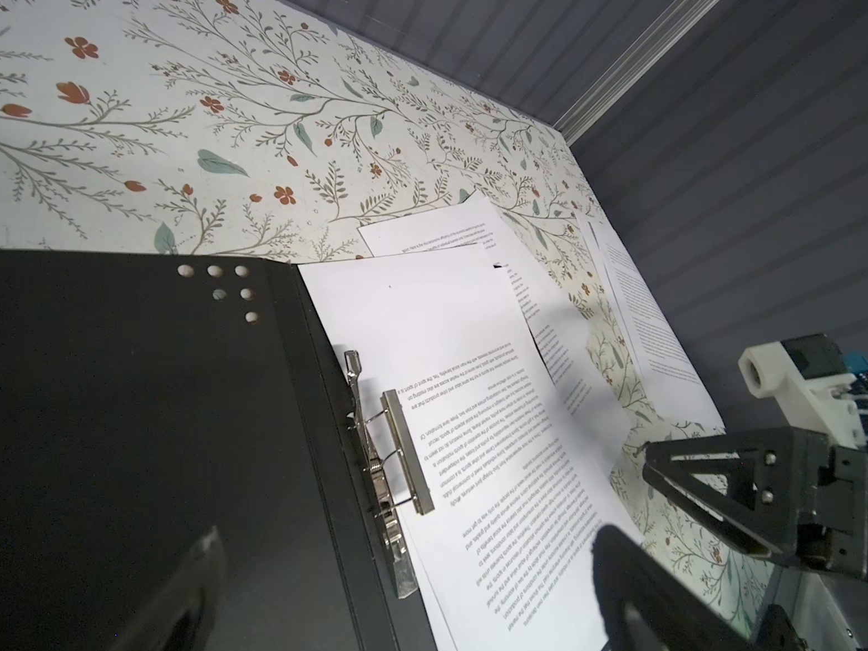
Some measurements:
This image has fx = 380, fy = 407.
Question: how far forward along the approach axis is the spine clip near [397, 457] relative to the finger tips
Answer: 0.118 metres or so.

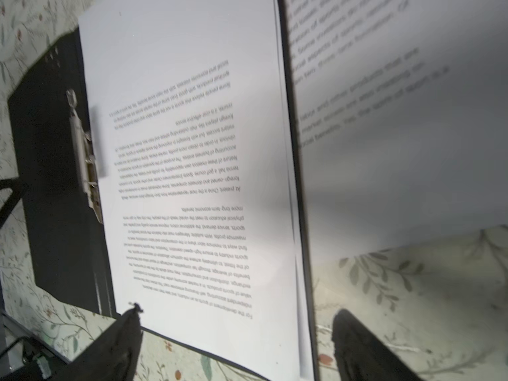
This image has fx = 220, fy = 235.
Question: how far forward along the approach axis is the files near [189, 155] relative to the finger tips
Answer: 0.106 metres or so.

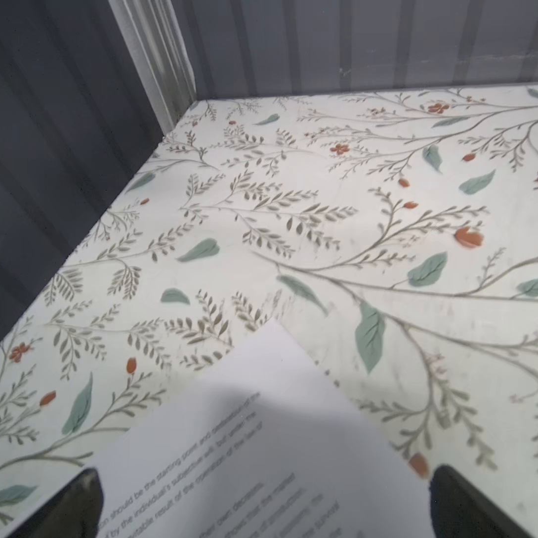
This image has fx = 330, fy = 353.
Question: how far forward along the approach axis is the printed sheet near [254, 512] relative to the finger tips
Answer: 0.026 metres or so.

